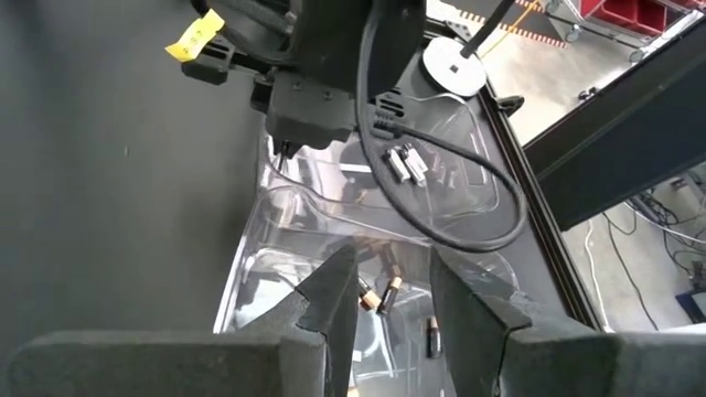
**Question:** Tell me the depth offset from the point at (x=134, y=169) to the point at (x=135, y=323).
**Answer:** -61mm

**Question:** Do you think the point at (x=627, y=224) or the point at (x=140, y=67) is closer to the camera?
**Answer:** The point at (x=140, y=67)

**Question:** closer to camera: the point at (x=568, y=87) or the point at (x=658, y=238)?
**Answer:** The point at (x=658, y=238)

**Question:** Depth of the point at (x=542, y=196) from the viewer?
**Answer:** 577mm

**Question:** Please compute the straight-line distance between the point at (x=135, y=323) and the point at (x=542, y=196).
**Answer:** 575mm

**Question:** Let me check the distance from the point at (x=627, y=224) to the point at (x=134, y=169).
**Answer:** 2465mm

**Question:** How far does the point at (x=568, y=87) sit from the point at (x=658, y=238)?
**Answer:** 1296mm

